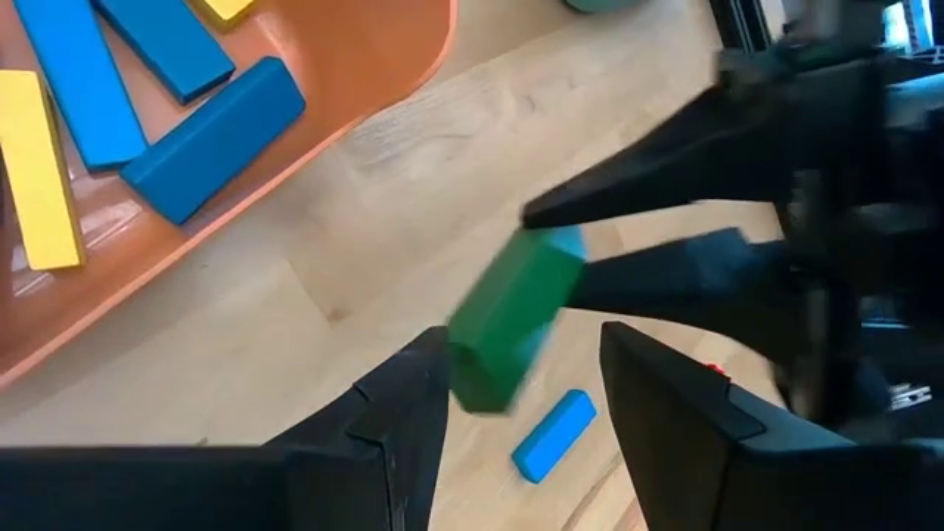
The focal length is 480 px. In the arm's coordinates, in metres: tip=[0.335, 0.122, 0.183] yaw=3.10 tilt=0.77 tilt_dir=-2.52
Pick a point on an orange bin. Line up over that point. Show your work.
Orange bin: at (359, 46)
Where the gripper would land: (481, 349)
Error right in the picture ~ 0.008 m, ignoring height (the point only appears left of the landing spot because of the viewpoint)
Error up in the picture ~ 0.133 m
Picture right, in the arm's axes = (cos(yaw), sin(yaw)) = (cos(3.10), sin(3.10)) = (-0.999, 0.042)
Picture up, in the arm's axes = (-sin(yaw), cos(yaw)) = (-0.042, -0.999)
Move = error right * picture right + error up * picture up = 0.008 * (-0.999, 0.042) + 0.133 * (-0.042, -0.999) = (-0.014, -0.133) m
New position = tip + move = (0.335, 0.122) + (-0.014, -0.133) = (0.321, -0.011) m
Length of the move = sqrt((-0.014)**2 + (-0.133)**2) = 0.134 m
Lined up already (within 0.02 m)? 0.134 >= 0.02, so no
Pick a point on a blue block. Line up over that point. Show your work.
Blue block: at (217, 140)
Where the gripper would land: (481, 349)
Error right in the picture ~ -0.042 m
Error up in the picture ~ 0.089 m
Picture right, in the arm's axes = (cos(yaw), sin(yaw)) = (cos(3.10), sin(3.10)) = (-0.999, 0.042)
Picture up, in the arm's axes = (-sin(yaw), cos(yaw)) = (-0.042, -0.999)
Move = error right * picture right + error up * picture up = -0.042 * (-0.999, 0.042) + 0.089 * (-0.042, -0.999) = (0.038, -0.091) m
New position = tip + move = (0.335, 0.122) + (0.038, -0.091) = (0.373, 0.031) m
Length of the move = sqrt(0.038**2 + (-0.091)**2) = 0.099 m
Lined up already (within 0.02 m)? 0.099 >= 0.02, so no
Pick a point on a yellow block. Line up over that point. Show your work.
Yellow block: at (37, 174)
Where the gripper would land: (481, 349)
Error right in the picture ~ -0.102 m
Error up in the picture ~ 0.063 m
Picture right, in the arm's axes = (cos(yaw), sin(yaw)) = (cos(3.10), sin(3.10)) = (-0.999, 0.042)
Picture up, in the arm's axes = (-sin(yaw), cos(yaw)) = (-0.042, -0.999)
Move = error right * picture right + error up * picture up = -0.102 * (-0.999, 0.042) + 0.063 * (-0.042, -0.999) = (0.099, -0.067) m
New position = tip + move = (0.335, 0.122) + (0.099, -0.067) = (0.434, 0.055) m
Length of the move = sqrt(0.099**2 + (-0.067)**2) = 0.120 m
Lined up already (within 0.02 m)? 0.120 >= 0.02, so no
